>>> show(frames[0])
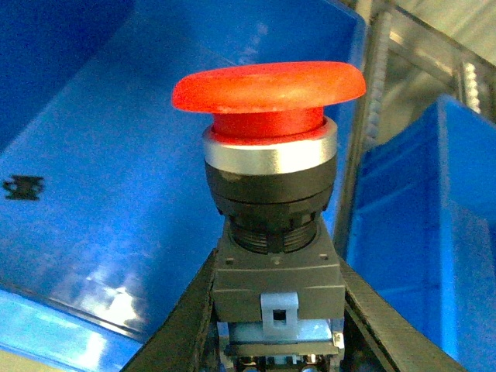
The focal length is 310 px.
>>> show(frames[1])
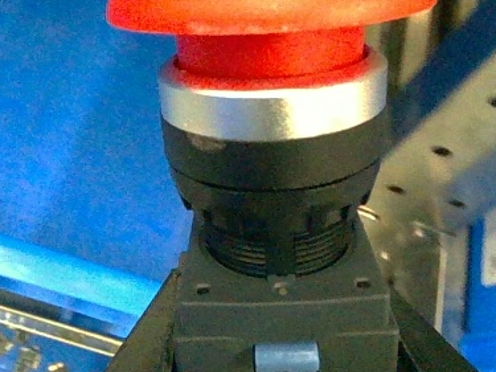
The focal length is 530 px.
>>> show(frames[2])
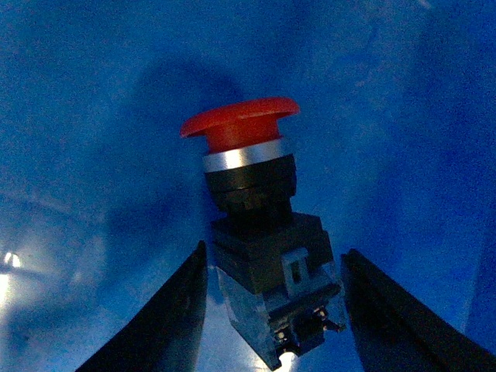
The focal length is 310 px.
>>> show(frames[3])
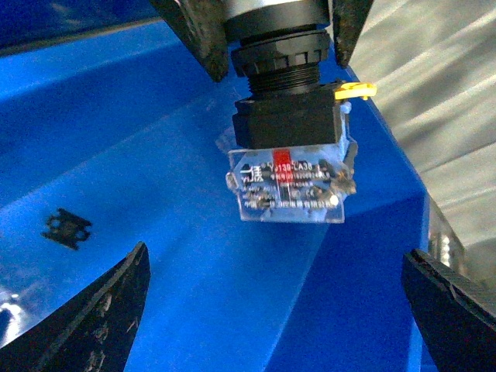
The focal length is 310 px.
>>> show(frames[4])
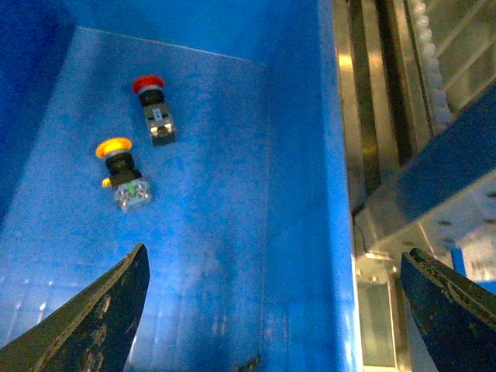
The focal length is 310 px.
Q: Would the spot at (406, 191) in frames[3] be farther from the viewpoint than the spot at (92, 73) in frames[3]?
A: yes
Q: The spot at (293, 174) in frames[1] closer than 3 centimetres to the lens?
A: no
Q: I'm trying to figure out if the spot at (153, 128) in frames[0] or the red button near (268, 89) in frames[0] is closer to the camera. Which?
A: the red button near (268, 89) in frames[0]
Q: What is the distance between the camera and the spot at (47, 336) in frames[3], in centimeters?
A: around 6.2 centimetres
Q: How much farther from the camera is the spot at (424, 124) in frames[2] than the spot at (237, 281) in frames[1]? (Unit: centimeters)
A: 10.6 centimetres
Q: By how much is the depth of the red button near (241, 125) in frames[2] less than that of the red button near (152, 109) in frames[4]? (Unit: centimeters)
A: 26.3 centimetres
